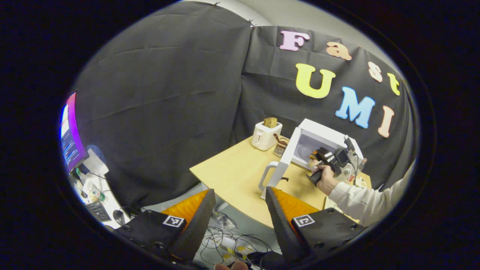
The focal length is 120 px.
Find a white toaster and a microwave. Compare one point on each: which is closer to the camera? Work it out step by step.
White toaster: at (266, 135), depth ≈ 75.8 cm
Microwave: at (318, 140), depth ≈ 54.2 cm
Comparison: 54.2 < 75.8
Answer: microwave
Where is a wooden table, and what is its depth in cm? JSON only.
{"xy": [232, 172], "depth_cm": 59.3}
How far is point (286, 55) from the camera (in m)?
0.808
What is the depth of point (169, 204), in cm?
91.2
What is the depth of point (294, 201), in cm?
9.8
